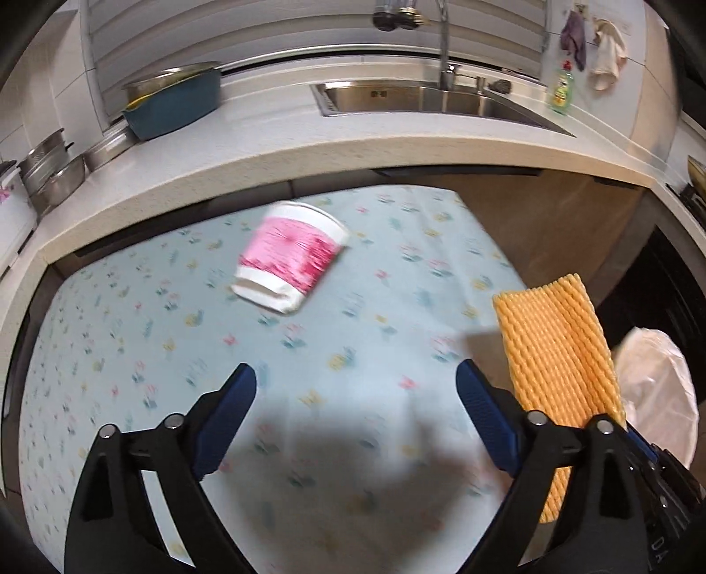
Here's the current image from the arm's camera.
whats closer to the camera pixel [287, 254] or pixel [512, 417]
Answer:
Closer: pixel [512, 417]
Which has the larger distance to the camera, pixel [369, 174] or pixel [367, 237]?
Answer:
The farther one is pixel [369, 174].
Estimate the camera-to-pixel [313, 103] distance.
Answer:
Depth: 41.9 cm.
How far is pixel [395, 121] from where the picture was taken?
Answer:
Close to 31.8 cm.
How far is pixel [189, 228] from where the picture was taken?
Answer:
Somewhere near 30.0 cm.
